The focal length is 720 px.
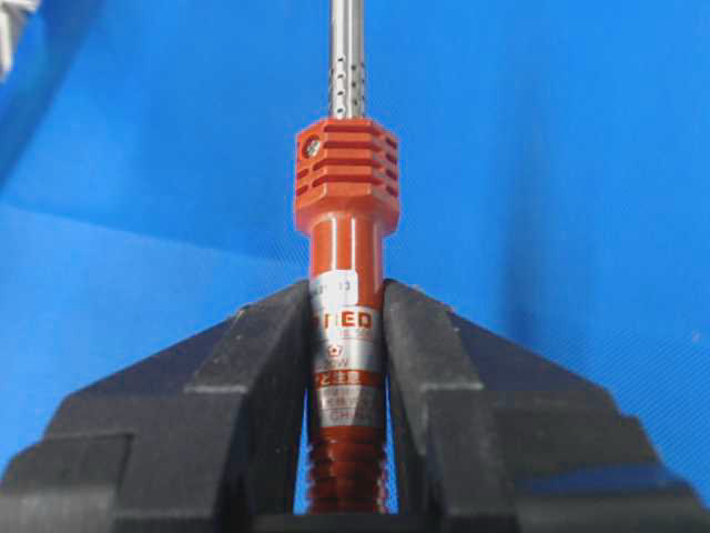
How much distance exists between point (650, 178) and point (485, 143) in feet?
0.18

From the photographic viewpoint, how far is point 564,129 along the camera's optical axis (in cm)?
23.8

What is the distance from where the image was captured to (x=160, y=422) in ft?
0.25

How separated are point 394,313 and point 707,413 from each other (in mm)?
117

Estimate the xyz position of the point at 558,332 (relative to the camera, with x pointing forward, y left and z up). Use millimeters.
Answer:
(213, -62, -16)

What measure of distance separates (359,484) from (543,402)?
2.66 inches

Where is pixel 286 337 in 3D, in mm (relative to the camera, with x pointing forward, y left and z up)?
(117, 10, -10)

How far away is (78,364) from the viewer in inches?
9.47

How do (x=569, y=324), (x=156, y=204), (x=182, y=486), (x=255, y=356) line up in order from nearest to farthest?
(x=182, y=486), (x=255, y=356), (x=569, y=324), (x=156, y=204)

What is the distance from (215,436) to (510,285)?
0.533ft

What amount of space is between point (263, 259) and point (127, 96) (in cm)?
9.6

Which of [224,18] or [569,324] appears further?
[224,18]

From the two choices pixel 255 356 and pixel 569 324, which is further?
pixel 569 324

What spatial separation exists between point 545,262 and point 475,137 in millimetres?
52

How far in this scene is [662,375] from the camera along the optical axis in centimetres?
20.3

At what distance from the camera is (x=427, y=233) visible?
0.24 m

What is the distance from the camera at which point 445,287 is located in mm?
228

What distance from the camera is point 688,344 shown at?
205mm

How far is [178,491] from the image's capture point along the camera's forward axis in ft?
0.22

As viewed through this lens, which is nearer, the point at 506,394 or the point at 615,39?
the point at 506,394

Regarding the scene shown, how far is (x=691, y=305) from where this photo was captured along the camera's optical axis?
0.685ft

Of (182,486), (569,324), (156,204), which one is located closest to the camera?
(182,486)

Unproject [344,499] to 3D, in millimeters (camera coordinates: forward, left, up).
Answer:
(137, 1, -42)
